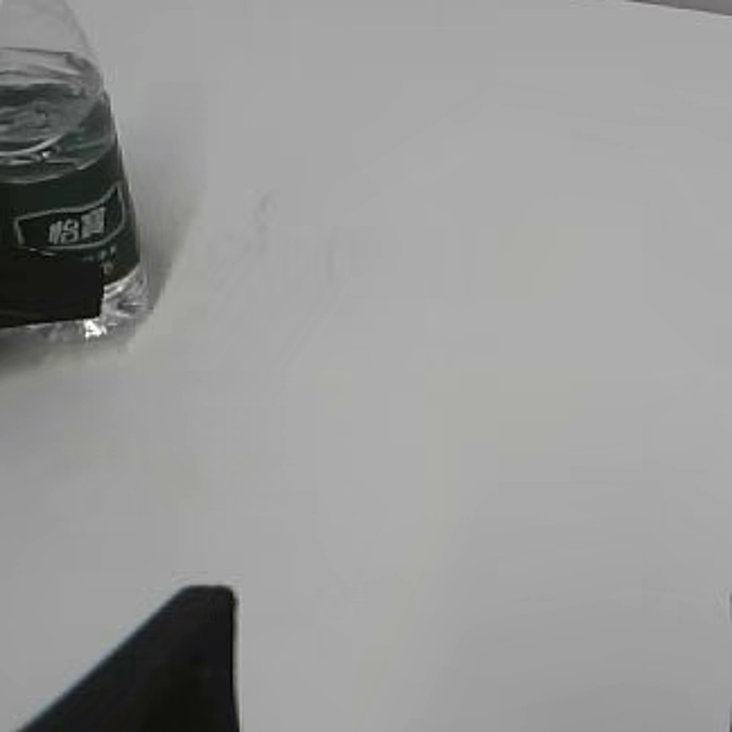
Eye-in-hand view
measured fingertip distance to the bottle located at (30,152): 0.33 m
